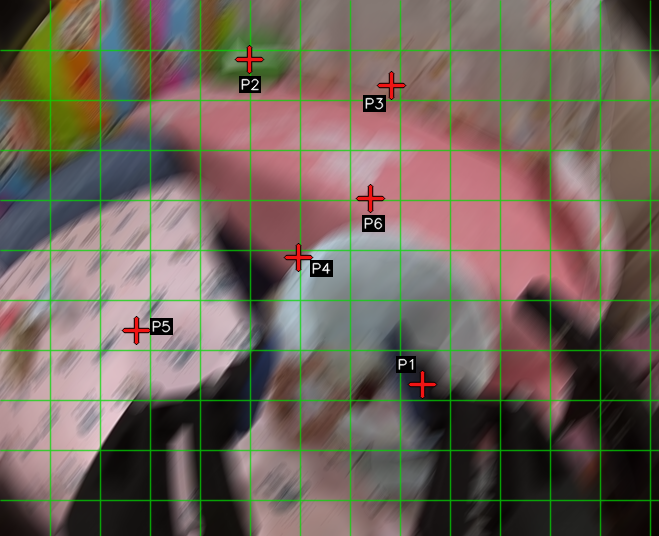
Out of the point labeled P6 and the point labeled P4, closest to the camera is the point labeled P6.
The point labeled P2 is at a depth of 80.7 cm.
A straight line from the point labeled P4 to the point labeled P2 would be 102.0 cm long.
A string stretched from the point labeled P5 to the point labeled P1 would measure 28.7 cm.
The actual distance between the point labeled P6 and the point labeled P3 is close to 72.0 cm.
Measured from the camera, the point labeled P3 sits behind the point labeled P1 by 67.5 cm.
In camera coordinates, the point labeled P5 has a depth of 21.7 cm.
